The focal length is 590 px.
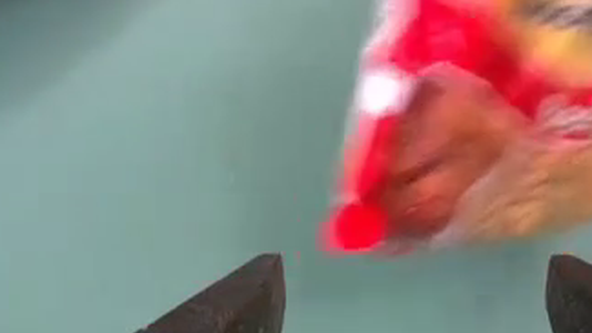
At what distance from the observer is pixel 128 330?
0.576 feet

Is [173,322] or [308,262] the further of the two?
[308,262]

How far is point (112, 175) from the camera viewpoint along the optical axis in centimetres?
19.8

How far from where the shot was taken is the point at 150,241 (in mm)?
190

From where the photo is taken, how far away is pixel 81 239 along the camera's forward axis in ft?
0.609

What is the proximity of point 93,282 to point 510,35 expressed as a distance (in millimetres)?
135

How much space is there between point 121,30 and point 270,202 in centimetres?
8.6

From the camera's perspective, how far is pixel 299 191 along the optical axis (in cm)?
21.1

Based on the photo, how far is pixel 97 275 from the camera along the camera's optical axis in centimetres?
18.1

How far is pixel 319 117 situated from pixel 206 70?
0.046 metres

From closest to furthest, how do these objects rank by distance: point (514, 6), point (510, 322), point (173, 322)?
point (173, 322) → point (514, 6) → point (510, 322)

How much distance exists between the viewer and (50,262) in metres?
0.180

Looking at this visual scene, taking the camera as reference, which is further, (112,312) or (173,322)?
(112,312)

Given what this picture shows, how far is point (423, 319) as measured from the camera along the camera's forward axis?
19.8cm

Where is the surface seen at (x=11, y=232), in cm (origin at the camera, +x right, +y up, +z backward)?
(-8.2, -1.9, -18.2)

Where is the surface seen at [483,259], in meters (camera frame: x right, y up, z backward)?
(0.071, -0.035, -0.215)

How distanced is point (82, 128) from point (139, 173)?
24mm

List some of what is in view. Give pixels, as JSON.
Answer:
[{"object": "packet", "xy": [494, 60]}]
